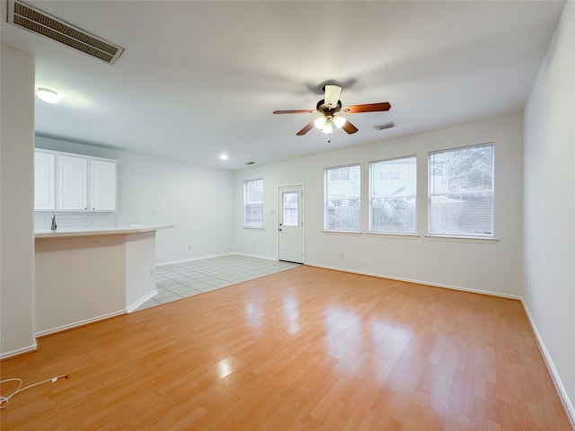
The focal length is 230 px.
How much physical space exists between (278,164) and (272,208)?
50.0 inches

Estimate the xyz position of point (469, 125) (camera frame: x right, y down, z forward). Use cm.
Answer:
(296, -147, 380)

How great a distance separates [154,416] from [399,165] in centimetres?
489

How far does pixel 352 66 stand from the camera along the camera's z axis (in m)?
2.32

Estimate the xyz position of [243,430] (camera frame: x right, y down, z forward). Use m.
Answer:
(-0.26, 1.28, 1.38)

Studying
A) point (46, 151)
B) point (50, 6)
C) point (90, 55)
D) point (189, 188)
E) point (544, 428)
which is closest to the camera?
point (544, 428)

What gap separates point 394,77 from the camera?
2.50 metres

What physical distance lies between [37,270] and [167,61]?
2500 mm

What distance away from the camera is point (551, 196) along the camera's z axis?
2.03 meters

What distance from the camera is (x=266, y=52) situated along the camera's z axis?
212 cm

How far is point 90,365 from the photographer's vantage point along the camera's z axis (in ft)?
6.52

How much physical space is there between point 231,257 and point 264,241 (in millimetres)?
1156

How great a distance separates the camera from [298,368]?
1954 mm

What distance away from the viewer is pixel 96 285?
9.19 feet

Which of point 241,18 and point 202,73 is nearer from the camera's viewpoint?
point 241,18

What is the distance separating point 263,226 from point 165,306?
13.1 feet

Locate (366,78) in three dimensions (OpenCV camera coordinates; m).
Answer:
(0.85, -1.47, 2.51)

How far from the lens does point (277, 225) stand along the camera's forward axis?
21.9 ft

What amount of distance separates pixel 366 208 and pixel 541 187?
2761 mm

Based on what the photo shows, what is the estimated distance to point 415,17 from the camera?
1.74 metres

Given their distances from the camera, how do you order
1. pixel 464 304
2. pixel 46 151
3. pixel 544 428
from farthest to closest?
pixel 46 151 > pixel 464 304 > pixel 544 428

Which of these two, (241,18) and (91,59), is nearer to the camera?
(241,18)

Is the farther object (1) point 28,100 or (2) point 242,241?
(2) point 242,241
